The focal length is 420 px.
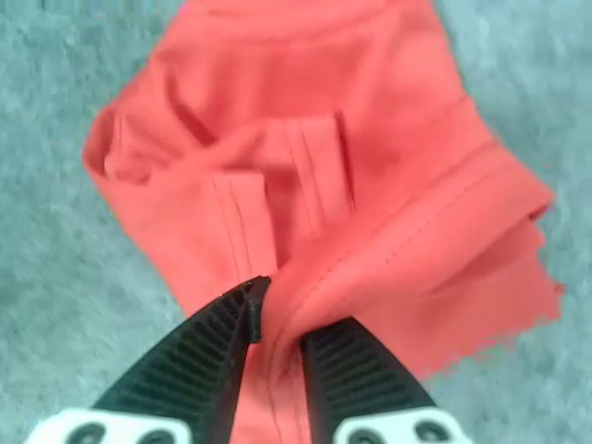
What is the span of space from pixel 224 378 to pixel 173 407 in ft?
0.041

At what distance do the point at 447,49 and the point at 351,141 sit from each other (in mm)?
46

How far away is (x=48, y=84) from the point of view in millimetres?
160

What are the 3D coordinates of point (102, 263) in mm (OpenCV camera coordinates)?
(-91, 18, 187)

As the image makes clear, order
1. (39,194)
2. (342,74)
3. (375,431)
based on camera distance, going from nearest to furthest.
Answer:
1. (375,431)
2. (342,74)
3. (39,194)

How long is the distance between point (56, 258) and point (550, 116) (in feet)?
0.713

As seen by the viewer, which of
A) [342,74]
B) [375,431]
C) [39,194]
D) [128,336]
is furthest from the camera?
[128,336]

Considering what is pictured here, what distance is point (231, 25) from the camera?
141mm

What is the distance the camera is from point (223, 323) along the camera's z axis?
109mm

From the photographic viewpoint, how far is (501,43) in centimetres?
15.8

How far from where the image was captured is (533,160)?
0.174m

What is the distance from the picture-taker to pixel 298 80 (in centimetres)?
15.0

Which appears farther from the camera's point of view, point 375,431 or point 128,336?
point 128,336

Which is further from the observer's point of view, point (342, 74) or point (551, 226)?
point (551, 226)

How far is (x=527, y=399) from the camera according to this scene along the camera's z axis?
0.723 feet

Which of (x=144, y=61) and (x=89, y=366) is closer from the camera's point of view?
(x=144, y=61)

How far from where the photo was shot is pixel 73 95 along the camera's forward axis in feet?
0.531

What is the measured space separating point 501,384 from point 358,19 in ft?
0.621

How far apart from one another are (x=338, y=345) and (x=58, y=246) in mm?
143

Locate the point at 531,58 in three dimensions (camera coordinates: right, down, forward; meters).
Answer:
(0.087, -0.063, 0.160)

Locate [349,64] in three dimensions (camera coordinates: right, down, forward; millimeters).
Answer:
(16, -56, 148)

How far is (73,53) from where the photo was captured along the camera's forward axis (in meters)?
0.156

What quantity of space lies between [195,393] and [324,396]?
0.026 meters
